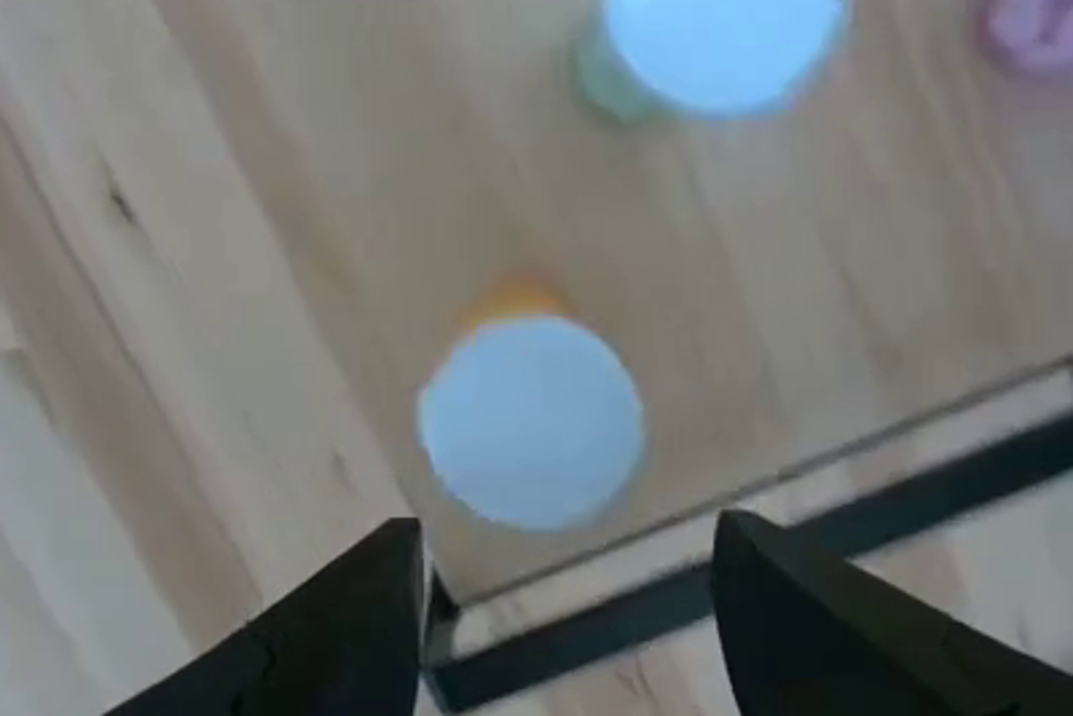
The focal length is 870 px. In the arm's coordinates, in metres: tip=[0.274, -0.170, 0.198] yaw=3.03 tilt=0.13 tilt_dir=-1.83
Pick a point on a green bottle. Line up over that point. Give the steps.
Green bottle: pixel (720, 14)
Going straight down, the gripper lands at: (570, 537)
Error right in the picture ≈ 0.013 m
Error up in the picture ≈ 0.062 m
Picture right, in the arm's axes = (cos(yaw), sin(yaw)) = (cos(3.03), sin(3.03)) = (-0.994, 0.111)
Picture up, in the arm's axes = (-sin(yaw), cos(yaw)) = (-0.111, -0.994)
Move = error right * picture right + error up * picture up = 0.013 * (-0.994, 0.111) + 0.062 * (-0.111, -0.994) = (-0.020, -0.060) m
New position = tip + move = (0.274, -0.170) + (-0.020, -0.060) = (0.254, -0.230) m
Distance to move = sqrt((-0.020)^2 + (-0.060)^2) = 0.063 m
Lined up to begin with (within 0.02 m)? 0.063 >= 0.02, so no
